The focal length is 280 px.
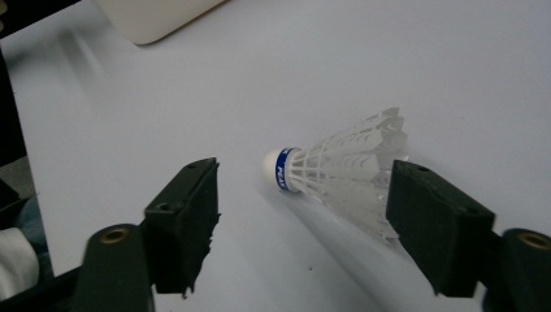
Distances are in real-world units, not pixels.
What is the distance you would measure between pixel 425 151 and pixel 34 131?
0.360 meters

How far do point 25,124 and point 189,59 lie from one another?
0.627ft

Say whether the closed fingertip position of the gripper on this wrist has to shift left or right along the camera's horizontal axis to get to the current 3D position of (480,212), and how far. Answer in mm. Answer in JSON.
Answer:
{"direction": "right", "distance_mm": 39}

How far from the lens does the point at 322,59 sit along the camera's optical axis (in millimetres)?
245

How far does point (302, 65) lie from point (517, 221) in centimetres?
18.3

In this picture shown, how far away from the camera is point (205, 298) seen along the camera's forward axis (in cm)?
15.2

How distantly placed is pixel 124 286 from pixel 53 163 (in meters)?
0.265

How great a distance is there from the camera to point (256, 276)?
152mm

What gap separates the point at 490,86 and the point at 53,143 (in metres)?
0.366

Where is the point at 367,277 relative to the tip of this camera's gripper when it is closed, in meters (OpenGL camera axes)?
(0.037, -0.054, -0.027)

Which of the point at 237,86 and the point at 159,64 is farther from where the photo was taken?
the point at 159,64

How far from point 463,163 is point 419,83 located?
0.232ft

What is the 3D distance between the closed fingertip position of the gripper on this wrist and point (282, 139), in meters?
0.092

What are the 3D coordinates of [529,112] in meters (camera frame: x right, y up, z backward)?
(0.152, 0.026, -0.168)

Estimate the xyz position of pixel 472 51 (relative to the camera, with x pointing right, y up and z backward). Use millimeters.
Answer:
(147, 78, -209)

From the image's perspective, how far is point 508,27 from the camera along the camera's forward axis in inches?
8.49

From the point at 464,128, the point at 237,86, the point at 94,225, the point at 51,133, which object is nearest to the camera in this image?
the point at 464,128

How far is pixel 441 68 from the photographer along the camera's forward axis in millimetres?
206

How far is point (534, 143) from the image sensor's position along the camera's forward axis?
0.156 m

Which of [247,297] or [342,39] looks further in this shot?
[342,39]

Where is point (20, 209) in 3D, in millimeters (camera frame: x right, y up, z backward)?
(-356, -76, -392)

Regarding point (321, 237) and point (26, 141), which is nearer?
point (321, 237)

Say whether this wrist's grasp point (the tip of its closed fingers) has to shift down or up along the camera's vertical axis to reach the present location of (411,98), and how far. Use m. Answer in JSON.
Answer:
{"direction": "up", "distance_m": 0.047}

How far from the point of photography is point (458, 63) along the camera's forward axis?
205 millimetres

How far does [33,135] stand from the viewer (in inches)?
11.25

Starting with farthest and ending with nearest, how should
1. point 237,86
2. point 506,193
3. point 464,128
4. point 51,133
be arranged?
point 51,133 → point 237,86 → point 464,128 → point 506,193

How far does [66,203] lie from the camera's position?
21.9 centimetres
